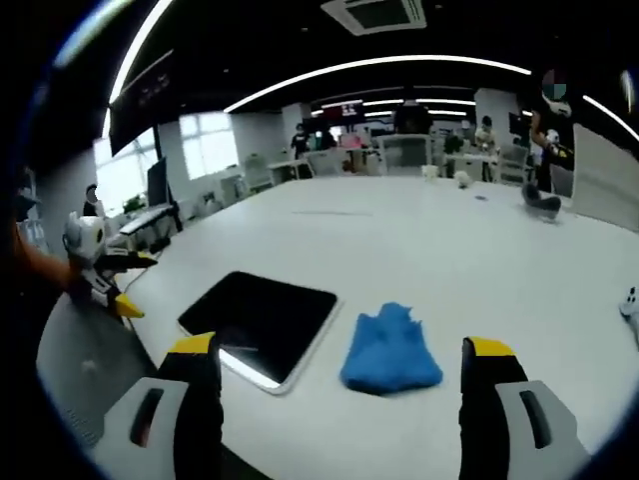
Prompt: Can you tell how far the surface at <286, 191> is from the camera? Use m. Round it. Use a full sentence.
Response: Relative to the camera, the surface at <286, 191> sits at a depth of 1.1 m.

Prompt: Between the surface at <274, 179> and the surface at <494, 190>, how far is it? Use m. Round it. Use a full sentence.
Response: The real-world distance between the surface at <494, 190> and the surface at <274, 179> is approximately 3.7 m.

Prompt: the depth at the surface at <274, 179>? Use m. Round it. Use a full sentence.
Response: Looking through the camera, the surface at <274, 179> is about 3.8 m away.

